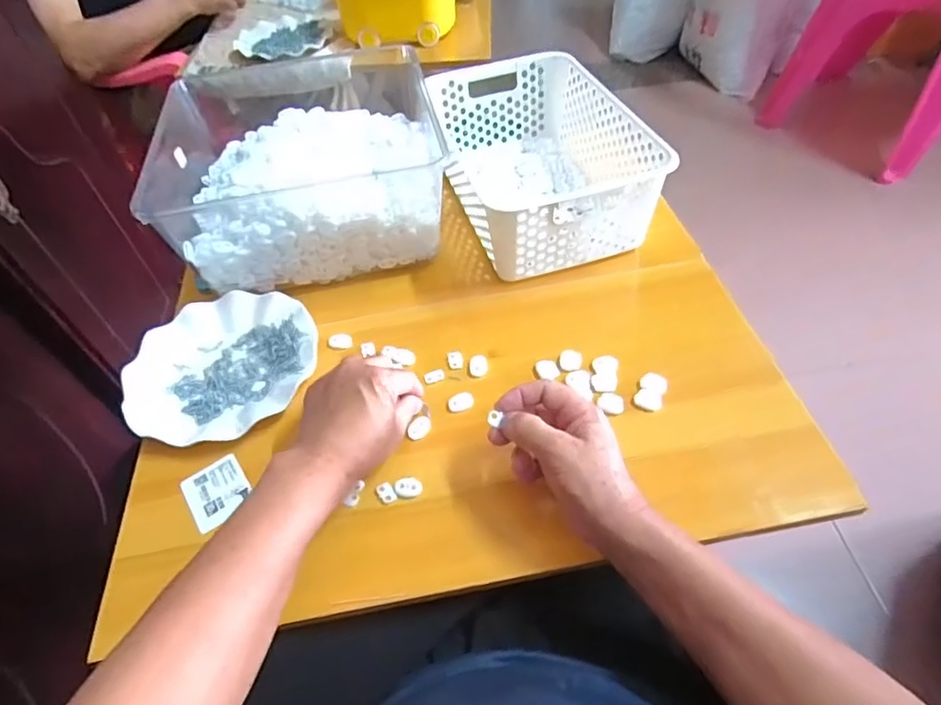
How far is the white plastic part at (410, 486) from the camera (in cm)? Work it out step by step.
Edges: (394, 488), (423, 488)
True size: about 2.4 cm
Apparent size = 423 - 394 = 29 px
Focal length: about 550 px
Depth = focal length * true size / apparent size = 550 * 2.4 / 29 = 45.5 cm
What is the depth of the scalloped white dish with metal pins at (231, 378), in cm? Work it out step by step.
Edges: (126, 424), (308, 311)
True size: about 21.5 cm
Apparent size = sqrt((308 - 126)^2 + (424 - 311)^2) = 214 px
Depth = focal length * true size / apparent size = 550 * 21.5 / 214 = 55.3 cm
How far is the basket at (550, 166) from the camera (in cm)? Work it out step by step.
Edges: (460, 203), (677, 153)
True size: about 27.1 cm
Apparent size = sqrt((677 - 460)^2 + (203 - 153)^2) = 223 px
Depth = focal length * true size / apparent size = 550 * 27.1 / 223 = 66.8 cm
